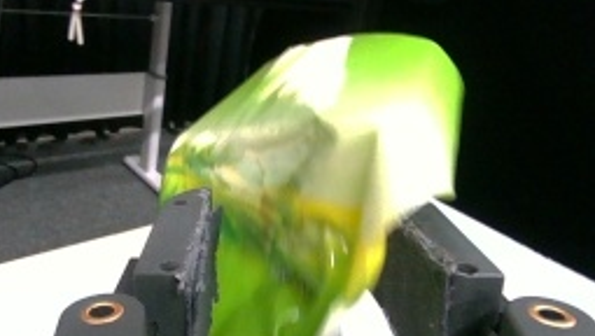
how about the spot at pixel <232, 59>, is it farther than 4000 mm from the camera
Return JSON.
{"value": false}

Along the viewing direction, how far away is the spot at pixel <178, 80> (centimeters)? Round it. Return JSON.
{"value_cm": 217}

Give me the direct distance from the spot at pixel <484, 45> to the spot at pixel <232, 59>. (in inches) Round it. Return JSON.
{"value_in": 49}

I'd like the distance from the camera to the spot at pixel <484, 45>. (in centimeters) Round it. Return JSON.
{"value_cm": 135}

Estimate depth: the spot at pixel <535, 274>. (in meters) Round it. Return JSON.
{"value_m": 0.45}

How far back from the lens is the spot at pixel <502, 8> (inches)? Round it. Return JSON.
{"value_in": 51}

